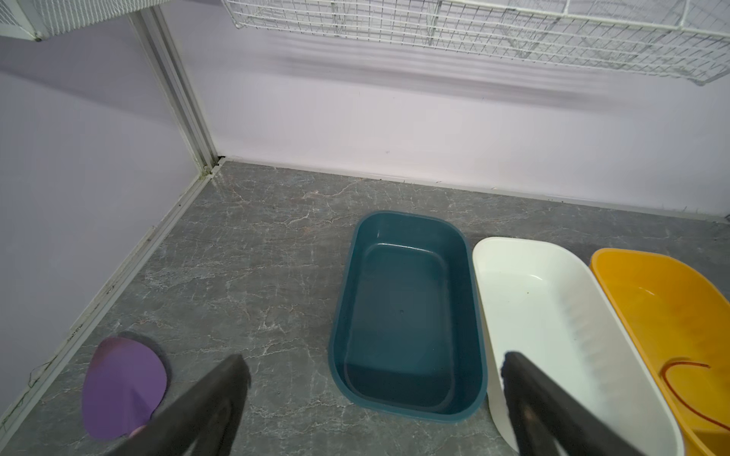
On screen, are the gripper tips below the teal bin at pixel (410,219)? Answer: Yes
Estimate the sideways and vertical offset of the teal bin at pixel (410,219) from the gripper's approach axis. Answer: Right: 6.8cm / down: 8.5cm
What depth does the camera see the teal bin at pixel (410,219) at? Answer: 39.8cm
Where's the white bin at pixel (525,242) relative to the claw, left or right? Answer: Right
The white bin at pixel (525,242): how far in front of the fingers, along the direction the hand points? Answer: 26.2cm
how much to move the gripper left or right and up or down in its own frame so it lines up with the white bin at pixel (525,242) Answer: Right: 23.2cm / down: 10.4cm
